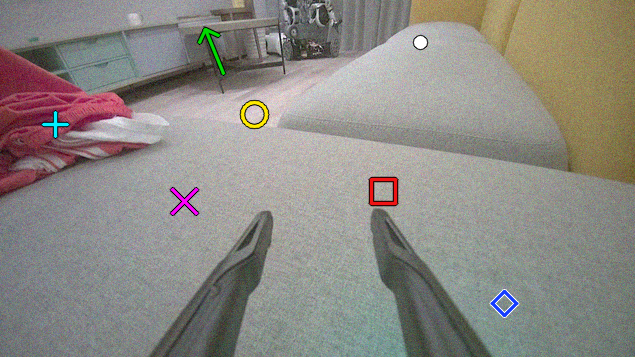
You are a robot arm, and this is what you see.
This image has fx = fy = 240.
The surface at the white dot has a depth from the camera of 1068mm.
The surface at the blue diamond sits 128mm from the camera.
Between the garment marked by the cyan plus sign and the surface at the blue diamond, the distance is 473mm.
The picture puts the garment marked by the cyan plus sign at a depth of 283mm.
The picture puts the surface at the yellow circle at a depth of 1511mm.
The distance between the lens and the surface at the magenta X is 219mm.
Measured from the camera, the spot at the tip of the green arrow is 1697mm away.
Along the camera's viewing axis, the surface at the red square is 213mm out.
